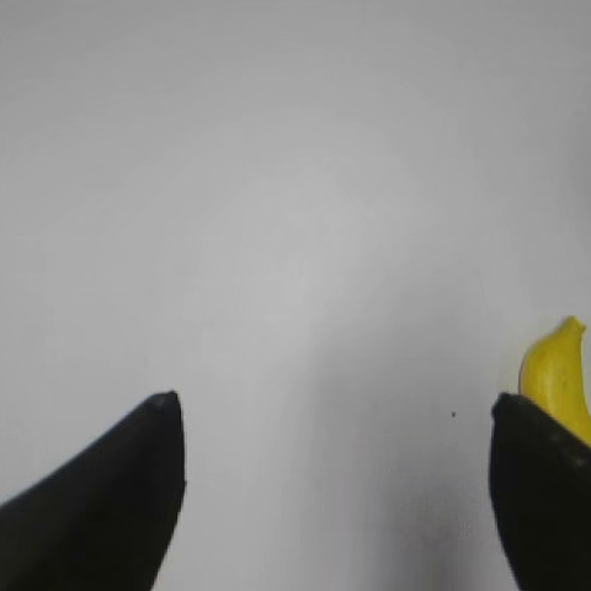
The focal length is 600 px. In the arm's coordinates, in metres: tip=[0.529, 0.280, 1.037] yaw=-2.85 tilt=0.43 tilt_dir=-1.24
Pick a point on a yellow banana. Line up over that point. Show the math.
Yellow banana: at (552, 376)
Spot straight below the gripper: (336, 358)
Gap right in the image ≈ 0.131 m
Gap up in the image ≈ -0.007 m
Image right, in the arm's axes = (cos(yaw), sin(yaw)) = (cos(-2.85), sin(-2.85)) = (-0.958, -0.287)
Image up, in the arm's axes = (-sin(yaw), cos(yaw)) = (0.287, -0.958)
Move = gap right × image right + gap up × image up = 0.131 × (-0.958, -0.287) + (-0.007) × (0.287, -0.958) = (-0.128, -0.031) m
Target = tip + move = (0.529, 0.280) + (-0.128, -0.031) = (0.401, 0.249) m
Length of the move = √((-0.128)² + (-0.031)²) = 0.132 m
Lined up before moving (within 0.02 m)? 0.132 ≥ 0.02, so no
